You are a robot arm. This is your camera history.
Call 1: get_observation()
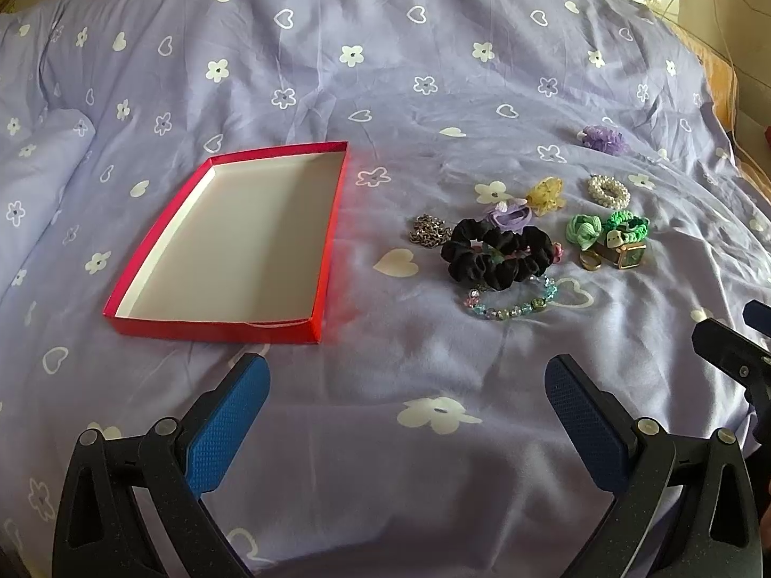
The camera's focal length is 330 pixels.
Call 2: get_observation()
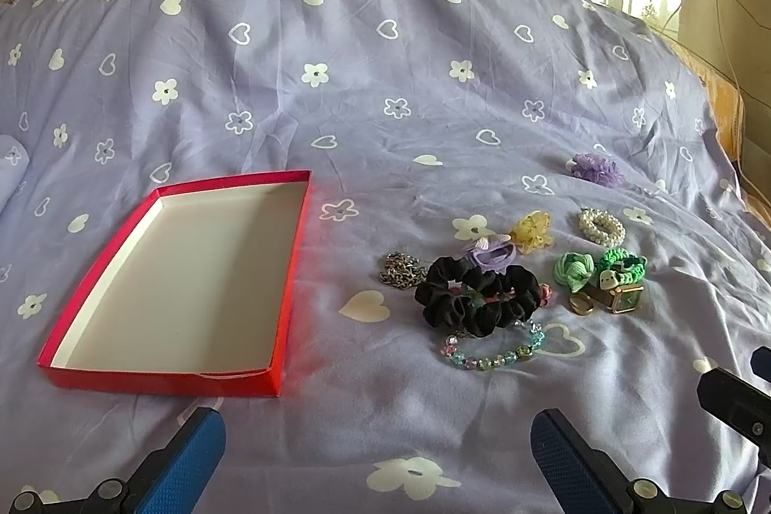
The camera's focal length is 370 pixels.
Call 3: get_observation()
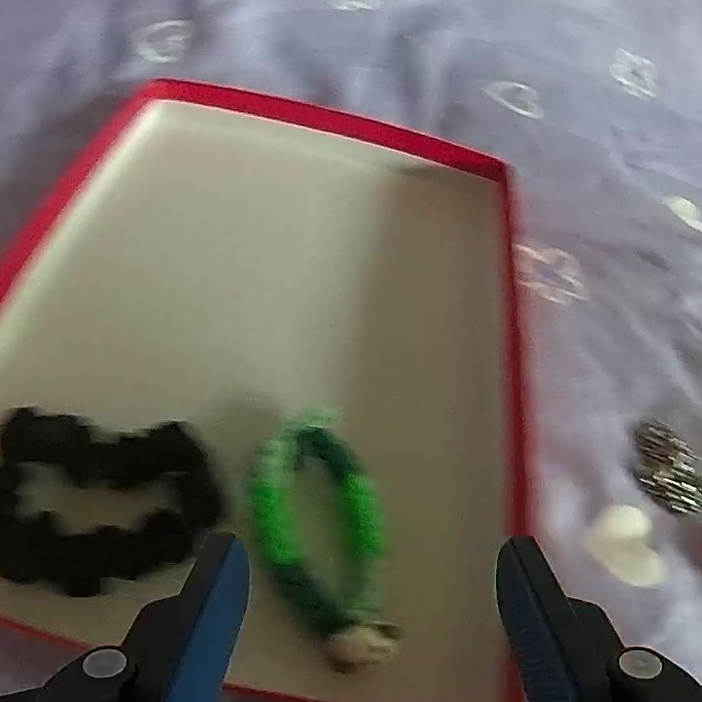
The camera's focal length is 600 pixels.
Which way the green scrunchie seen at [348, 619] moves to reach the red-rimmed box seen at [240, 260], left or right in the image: left.
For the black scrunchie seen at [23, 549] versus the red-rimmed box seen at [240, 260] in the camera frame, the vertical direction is down.
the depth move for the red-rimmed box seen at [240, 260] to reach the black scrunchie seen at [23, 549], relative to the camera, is closer
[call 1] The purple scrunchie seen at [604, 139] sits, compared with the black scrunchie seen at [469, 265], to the right in the photo.
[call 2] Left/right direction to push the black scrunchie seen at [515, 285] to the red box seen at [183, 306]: left.
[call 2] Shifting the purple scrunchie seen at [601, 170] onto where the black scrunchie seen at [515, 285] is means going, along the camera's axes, 8.4 inches left, 6.9 inches down and 6.6 inches back.
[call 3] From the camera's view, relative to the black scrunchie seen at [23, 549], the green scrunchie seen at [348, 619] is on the right.
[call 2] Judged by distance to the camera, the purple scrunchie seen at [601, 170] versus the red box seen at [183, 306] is farther.
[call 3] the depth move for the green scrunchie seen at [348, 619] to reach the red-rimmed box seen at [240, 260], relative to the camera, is farther
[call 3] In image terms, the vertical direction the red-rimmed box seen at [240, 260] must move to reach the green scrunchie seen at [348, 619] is down.
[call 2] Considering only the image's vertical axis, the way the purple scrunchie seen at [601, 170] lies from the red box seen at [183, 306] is up.
